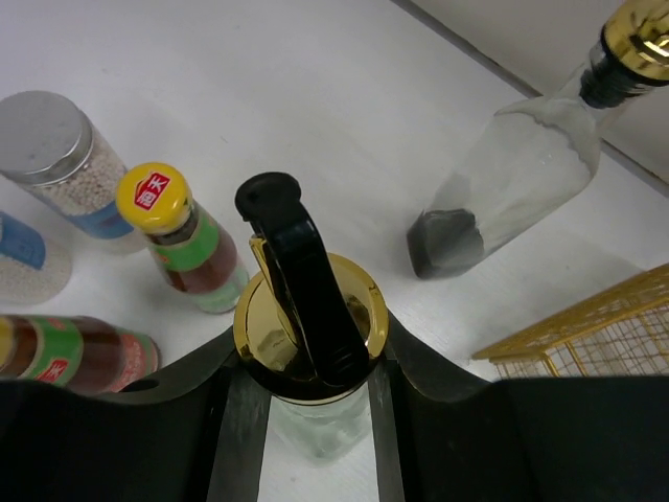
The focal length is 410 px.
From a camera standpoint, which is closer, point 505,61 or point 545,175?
point 545,175

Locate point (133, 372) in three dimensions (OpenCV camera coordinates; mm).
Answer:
(-141, 82, 285)

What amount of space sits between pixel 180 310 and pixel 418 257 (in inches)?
8.43

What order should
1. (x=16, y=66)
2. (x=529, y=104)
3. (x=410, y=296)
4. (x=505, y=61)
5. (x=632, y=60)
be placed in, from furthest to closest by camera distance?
1. (x=505, y=61)
2. (x=16, y=66)
3. (x=410, y=296)
4. (x=529, y=104)
5. (x=632, y=60)

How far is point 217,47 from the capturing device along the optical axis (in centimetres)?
44.6

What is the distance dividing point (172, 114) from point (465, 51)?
1.114 feet

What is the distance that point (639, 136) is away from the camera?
17.40 inches

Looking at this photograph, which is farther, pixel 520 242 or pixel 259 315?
pixel 520 242

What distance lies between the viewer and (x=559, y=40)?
16.79 inches

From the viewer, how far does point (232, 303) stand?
0.34 meters

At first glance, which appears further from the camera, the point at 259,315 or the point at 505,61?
the point at 505,61

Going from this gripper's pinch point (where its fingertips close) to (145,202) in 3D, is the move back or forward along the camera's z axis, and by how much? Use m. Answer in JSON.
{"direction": "forward", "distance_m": 0.039}

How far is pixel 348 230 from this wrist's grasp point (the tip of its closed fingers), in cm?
25.0

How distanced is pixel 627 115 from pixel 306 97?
0.34m

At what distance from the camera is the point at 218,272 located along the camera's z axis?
0.889 ft

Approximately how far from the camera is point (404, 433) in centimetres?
6.4

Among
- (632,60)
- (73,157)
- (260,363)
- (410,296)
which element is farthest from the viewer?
(410,296)

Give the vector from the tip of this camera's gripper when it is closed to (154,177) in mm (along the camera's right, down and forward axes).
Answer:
(-80, -55, 43)

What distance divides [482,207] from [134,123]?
1.137 ft

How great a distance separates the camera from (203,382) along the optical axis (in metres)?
0.08

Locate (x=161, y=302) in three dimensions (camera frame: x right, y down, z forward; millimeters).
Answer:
(-153, 43, 359)

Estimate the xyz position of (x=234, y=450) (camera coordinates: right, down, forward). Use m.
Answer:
(-0.021, 0.040, 0.084)

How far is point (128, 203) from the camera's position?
0.615 feet

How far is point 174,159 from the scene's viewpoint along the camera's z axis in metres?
0.40

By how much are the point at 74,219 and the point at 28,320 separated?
11.6cm

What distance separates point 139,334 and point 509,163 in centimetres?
28.9

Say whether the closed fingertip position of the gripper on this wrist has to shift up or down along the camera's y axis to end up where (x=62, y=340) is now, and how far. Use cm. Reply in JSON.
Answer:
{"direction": "down", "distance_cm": 2.6}
